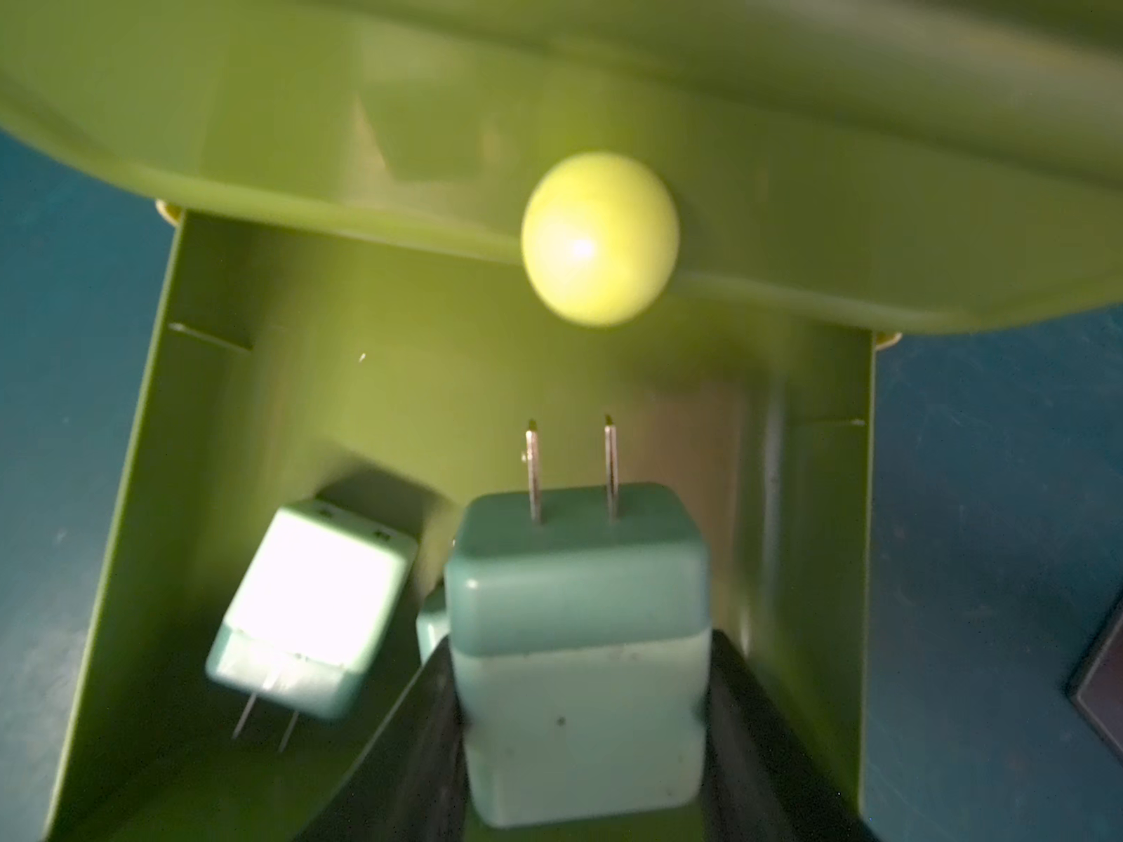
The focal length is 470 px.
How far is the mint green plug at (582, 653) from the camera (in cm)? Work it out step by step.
True size ≈ 4.0 cm
Edges: (453, 664), (710, 644)
Apparent size = √((710 - 453)² + (664 - 644)²) = 258 px
Depth = focal length · true size / apparent size = 470 · 4.0 / 258 = 7.3 cm
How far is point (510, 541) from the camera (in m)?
0.075
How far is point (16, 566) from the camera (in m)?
0.151
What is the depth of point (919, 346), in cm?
20.9
